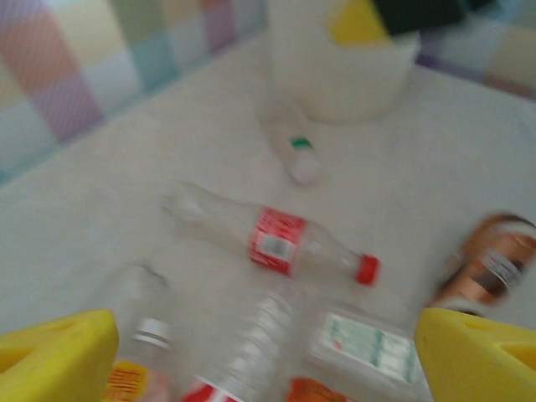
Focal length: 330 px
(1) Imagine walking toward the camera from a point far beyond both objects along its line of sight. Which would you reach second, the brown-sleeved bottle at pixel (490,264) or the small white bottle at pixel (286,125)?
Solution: the brown-sleeved bottle
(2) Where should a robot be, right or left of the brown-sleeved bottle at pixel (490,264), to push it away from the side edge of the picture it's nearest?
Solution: right
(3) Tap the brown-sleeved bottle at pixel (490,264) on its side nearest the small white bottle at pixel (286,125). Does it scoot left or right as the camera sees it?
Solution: right
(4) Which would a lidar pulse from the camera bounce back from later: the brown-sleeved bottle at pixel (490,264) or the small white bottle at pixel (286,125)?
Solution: the small white bottle
